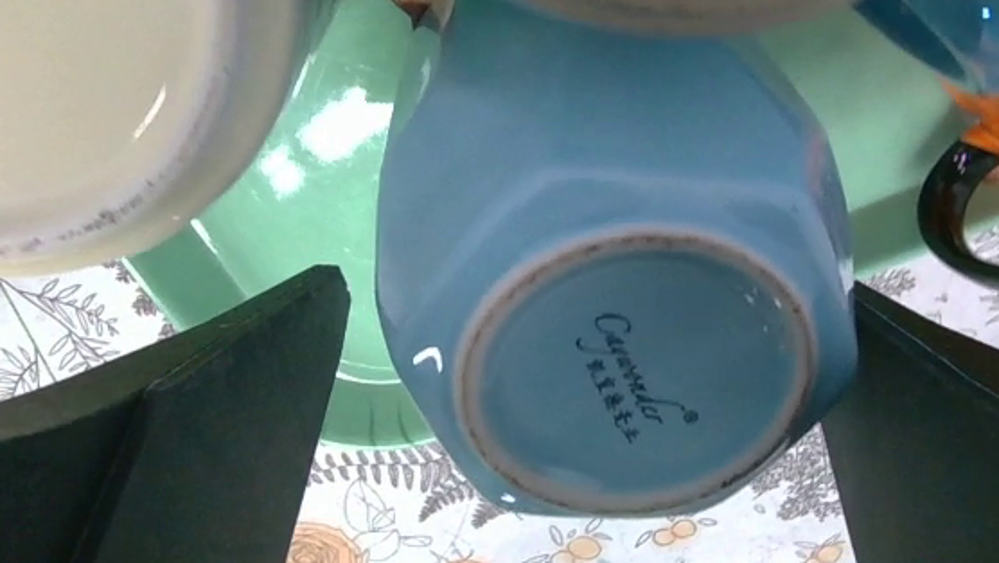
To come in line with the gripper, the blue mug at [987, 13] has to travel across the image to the left.
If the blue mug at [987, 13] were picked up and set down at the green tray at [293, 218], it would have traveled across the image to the left.
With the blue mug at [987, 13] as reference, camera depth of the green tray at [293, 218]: farther.
